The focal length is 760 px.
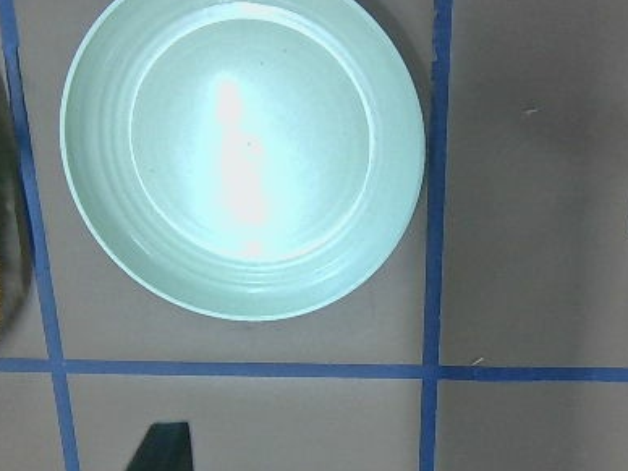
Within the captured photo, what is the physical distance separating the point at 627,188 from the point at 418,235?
12.1 centimetres

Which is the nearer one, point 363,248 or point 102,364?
point 363,248

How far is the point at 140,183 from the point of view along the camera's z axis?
17.35 inches

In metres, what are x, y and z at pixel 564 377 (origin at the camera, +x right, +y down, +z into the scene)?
(0.156, 0.089, 0.462)

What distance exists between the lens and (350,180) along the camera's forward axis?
42.7 centimetres

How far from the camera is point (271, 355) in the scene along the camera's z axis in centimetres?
47.8

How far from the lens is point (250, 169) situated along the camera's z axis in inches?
17.07

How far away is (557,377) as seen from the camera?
46.3cm

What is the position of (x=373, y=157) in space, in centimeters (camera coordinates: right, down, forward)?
(3.3, -4.3, 42.0)

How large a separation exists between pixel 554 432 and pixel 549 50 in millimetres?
239

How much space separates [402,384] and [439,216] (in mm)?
113

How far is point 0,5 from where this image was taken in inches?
16.81

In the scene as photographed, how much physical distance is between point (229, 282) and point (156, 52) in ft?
0.442

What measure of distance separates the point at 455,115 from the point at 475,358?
0.498 ft

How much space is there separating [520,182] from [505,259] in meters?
0.048

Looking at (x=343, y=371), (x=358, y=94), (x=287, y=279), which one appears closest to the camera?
(x=358, y=94)

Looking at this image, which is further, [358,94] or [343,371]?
[343,371]

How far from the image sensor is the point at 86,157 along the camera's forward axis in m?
0.429

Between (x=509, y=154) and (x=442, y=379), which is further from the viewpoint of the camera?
(x=442, y=379)

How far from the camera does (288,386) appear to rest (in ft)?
1.585

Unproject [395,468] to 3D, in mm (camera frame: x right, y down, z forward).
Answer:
(54, 154, 495)

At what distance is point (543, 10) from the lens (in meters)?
0.396

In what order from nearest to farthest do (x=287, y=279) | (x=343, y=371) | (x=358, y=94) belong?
(x=358, y=94), (x=287, y=279), (x=343, y=371)
